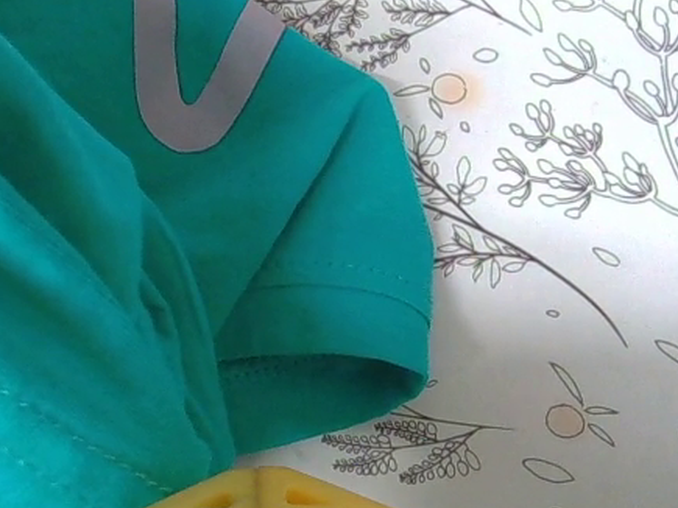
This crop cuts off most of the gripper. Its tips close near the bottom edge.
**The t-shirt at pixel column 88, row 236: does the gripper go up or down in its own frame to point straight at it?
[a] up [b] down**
a

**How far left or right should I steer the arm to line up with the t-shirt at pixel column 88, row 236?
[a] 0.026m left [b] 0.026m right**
a

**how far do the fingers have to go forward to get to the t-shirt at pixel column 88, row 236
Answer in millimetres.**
17mm.

